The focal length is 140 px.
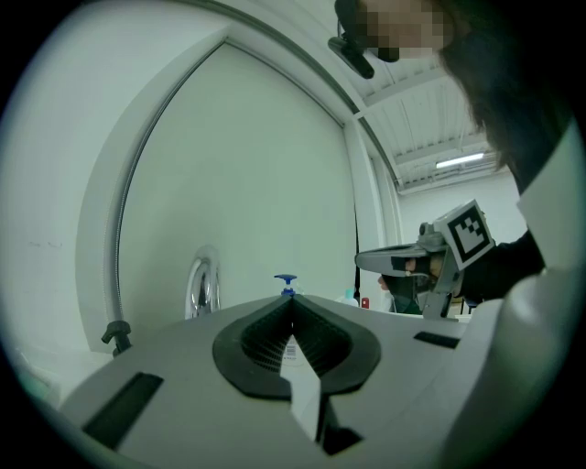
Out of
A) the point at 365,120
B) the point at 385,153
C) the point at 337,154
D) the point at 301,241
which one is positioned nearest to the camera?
the point at 301,241

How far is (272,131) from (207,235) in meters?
0.634

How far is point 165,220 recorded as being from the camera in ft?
1.052

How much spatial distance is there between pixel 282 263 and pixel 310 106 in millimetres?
1372

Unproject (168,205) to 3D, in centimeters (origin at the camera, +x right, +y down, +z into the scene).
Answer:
(-36.5, -7.4, 32.9)

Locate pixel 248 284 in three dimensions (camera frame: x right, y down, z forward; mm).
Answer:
(-157, 201, 486)

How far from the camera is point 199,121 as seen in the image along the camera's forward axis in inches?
15.52

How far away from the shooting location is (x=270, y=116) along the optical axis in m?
0.658

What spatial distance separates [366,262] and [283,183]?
1.888 ft

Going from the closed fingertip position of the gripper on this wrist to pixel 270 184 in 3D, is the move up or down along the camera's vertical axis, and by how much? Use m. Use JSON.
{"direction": "up", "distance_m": 0.264}

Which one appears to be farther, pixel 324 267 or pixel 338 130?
pixel 338 130

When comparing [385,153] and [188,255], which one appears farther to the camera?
[385,153]

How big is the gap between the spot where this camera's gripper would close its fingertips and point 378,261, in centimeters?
13.7

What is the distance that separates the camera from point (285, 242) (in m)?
0.635

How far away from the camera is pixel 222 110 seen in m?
0.461

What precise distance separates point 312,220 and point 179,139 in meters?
0.728

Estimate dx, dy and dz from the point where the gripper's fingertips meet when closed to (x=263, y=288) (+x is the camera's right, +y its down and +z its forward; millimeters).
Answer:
(-118, 177, 414)

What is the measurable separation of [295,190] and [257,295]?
21.09 inches

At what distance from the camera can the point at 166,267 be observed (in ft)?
1.012

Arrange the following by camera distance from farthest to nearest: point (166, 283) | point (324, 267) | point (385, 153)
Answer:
point (385, 153)
point (324, 267)
point (166, 283)

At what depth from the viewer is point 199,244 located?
15.18 inches

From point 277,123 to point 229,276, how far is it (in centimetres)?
84.1

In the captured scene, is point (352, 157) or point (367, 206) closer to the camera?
point (367, 206)

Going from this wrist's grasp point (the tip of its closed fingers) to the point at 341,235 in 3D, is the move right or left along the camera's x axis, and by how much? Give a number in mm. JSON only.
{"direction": "right", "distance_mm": 389}

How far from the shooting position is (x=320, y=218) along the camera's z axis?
0.850 metres

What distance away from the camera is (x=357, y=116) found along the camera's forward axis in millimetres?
1361

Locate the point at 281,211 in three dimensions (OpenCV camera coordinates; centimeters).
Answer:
(-4.3, -9.1, 64.1)
